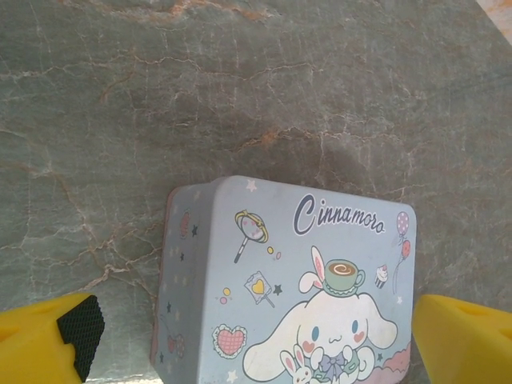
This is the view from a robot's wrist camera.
Q1. the depth at the box at pixel column 296, row 288 (centimeters)?
A1. 17.2

Q2. Gripper needs to go left or right to reach the box at pixel column 296, row 288?
A2. right

